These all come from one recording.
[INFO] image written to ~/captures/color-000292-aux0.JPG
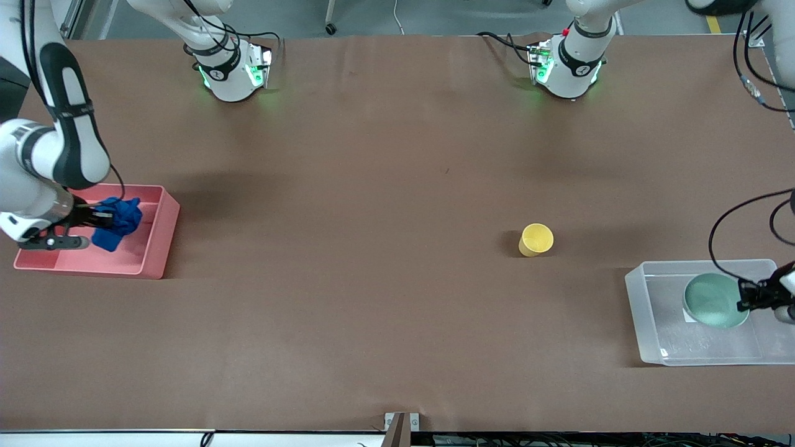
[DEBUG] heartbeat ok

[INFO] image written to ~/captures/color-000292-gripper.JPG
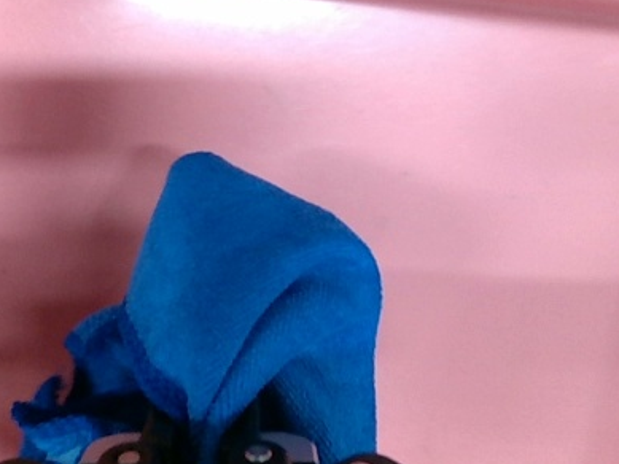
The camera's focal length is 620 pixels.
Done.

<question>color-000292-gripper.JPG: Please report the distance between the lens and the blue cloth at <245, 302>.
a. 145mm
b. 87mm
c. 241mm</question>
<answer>a</answer>
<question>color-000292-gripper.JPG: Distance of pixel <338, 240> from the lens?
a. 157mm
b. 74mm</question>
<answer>a</answer>
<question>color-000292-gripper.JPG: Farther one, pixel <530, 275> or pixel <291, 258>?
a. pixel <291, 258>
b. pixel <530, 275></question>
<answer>b</answer>
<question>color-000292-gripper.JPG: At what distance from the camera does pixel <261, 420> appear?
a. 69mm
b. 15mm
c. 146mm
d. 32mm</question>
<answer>c</answer>
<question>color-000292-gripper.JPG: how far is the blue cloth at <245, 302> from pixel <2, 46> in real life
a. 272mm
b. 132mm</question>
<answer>b</answer>
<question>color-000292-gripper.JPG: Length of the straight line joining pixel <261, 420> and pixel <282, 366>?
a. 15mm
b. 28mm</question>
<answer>a</answer>
